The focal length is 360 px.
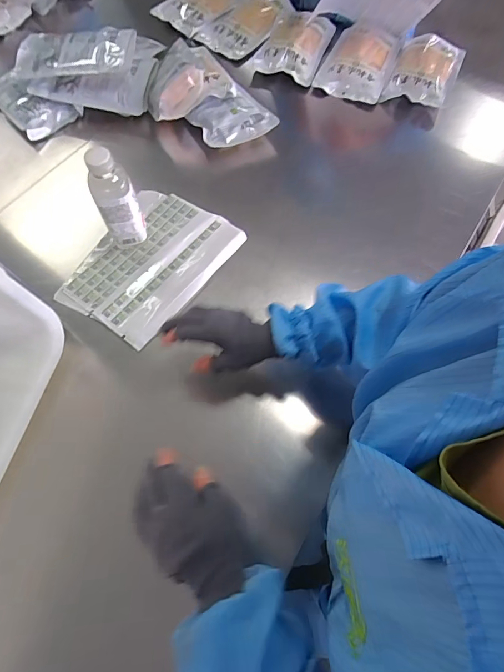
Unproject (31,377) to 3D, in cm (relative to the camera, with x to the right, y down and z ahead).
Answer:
(-32.8, 6.2, 54.4)

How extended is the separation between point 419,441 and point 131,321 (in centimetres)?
50.0

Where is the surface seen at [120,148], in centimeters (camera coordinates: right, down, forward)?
(-31.5, -44.7, 87.0)

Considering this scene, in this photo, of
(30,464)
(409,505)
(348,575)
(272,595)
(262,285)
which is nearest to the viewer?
(409,505)

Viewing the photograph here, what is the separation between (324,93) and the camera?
2.941 feet

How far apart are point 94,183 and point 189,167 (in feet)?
1.333

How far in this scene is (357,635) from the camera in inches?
10.58

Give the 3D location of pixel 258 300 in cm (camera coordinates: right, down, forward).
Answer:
(1.1, -6.3, 65.4)

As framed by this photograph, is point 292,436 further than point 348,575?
Yes

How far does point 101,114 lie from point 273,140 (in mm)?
391

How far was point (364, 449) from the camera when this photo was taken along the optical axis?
0.929 feet

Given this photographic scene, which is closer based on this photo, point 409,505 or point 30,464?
point 409,505

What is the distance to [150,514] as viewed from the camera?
0.356 metres

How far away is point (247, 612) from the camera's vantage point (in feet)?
0.981

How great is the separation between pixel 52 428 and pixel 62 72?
0.742 metres

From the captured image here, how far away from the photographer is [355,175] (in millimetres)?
1104

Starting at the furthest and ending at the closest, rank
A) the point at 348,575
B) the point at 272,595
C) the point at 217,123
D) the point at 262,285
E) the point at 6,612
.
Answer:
the point at 217,123
the point at 262,285
the point at 6,612
the point at 272,595
the point at 348,575

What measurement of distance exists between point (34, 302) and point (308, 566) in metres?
0.555

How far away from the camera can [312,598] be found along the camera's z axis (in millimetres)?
492

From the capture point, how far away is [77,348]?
0.646 metres

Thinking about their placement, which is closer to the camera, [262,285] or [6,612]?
[6,612]

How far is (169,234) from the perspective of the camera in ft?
2.282

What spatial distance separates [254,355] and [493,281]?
27.3 cm
